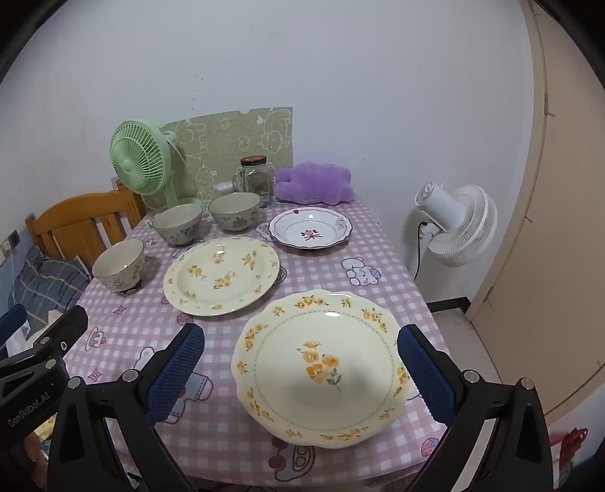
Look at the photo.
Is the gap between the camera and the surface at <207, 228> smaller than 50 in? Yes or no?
yes

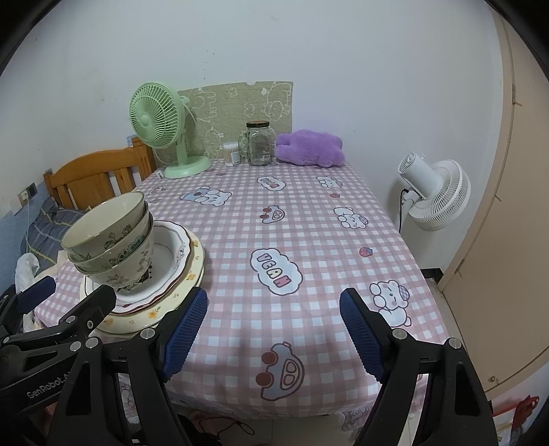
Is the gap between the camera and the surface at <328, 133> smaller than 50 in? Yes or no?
yes

